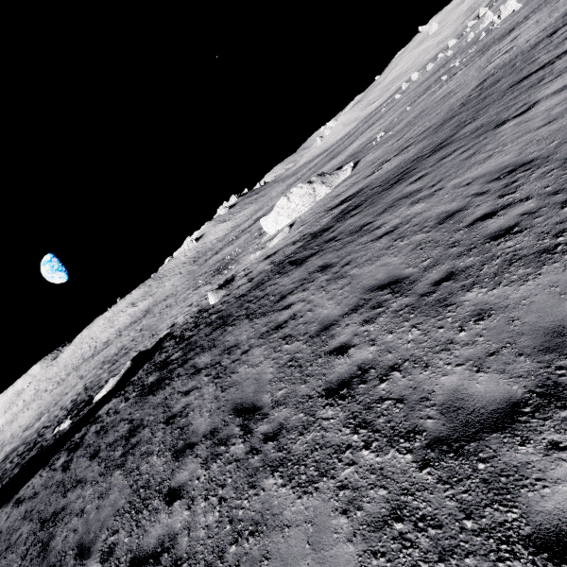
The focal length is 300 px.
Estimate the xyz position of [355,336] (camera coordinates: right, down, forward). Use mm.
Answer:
(1425, 1052, 6028)

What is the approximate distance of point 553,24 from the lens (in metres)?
16.1

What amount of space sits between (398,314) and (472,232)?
2430mm

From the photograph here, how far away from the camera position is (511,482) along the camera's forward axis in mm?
2641

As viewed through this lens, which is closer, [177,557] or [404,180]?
[177,557]

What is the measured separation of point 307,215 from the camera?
77.3 ft

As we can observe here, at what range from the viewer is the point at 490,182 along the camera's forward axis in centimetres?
747

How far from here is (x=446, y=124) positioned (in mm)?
15856

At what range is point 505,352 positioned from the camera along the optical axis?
363 centimetres

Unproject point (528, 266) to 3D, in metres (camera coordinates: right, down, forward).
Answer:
(3.55, -0.25, 4.45)

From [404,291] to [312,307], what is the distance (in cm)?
298

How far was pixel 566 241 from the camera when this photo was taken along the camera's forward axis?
14.3 ft

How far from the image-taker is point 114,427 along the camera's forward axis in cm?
1137

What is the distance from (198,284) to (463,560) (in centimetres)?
3672

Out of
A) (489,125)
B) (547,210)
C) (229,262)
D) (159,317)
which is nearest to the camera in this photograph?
(547,210)

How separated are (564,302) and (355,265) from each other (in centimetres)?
557

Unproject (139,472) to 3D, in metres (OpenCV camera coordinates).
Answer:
(-3.44, 4.48, 7.19)

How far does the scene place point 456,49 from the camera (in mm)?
47863

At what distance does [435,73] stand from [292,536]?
56.9 metres

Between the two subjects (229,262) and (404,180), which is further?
(229,262)

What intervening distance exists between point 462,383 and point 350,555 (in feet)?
7.21

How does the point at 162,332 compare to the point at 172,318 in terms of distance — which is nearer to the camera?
the point at 162,332

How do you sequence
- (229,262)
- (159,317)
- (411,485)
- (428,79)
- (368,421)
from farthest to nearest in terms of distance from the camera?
(428,79) > (159,317) > (229,262) > (368,421) > (411,485)
